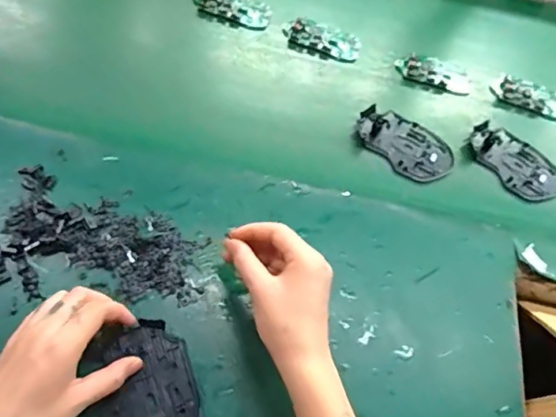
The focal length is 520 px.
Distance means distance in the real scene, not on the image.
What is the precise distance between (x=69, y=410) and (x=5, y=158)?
0.849ft

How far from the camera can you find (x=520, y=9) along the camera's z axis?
30.64 inches

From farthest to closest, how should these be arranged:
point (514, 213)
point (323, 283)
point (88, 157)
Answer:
point (514, 213) > point (88, 157) > point (323, 283)

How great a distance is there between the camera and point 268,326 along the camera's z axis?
15.75 inches

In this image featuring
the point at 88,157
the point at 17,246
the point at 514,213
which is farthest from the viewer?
the point at 514,213

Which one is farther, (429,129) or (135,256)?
(429,129)

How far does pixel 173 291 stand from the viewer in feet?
1.541

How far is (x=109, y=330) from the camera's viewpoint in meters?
0.430

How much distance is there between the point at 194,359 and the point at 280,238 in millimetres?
132

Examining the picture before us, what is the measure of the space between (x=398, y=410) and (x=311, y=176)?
242 mm

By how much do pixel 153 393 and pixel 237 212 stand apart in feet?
0.612

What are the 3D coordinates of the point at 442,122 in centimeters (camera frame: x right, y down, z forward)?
(19.9, -10.5, 63.7)

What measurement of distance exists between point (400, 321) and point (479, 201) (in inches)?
6.90

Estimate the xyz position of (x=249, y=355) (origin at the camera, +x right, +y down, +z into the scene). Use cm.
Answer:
(-2.6, 13.1, 46.4)

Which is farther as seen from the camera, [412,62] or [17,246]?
[412,62]

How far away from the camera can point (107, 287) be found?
18.02 inches

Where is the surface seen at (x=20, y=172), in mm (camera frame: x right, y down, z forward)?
(-248, -35, 489)

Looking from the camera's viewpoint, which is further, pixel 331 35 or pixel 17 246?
pixel 331 35

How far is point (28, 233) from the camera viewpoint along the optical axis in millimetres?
465

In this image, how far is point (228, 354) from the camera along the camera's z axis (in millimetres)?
459

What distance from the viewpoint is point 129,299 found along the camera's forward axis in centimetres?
45.9

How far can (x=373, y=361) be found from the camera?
1.566 feet

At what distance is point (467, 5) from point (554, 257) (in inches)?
16.33
